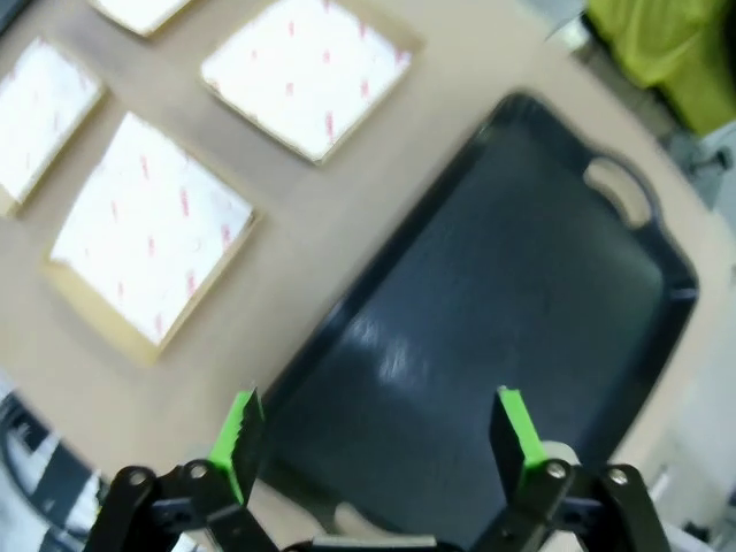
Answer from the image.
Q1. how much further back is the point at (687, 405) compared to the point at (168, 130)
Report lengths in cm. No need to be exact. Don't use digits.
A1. Ninety-five centimetres

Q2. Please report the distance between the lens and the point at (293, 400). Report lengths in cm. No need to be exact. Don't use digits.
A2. Thirty centimetres

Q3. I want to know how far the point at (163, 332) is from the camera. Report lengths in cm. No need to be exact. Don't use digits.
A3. Twenty-nine centimetres

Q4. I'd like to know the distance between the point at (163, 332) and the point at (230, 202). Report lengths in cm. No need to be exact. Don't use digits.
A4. Eleven centimetres

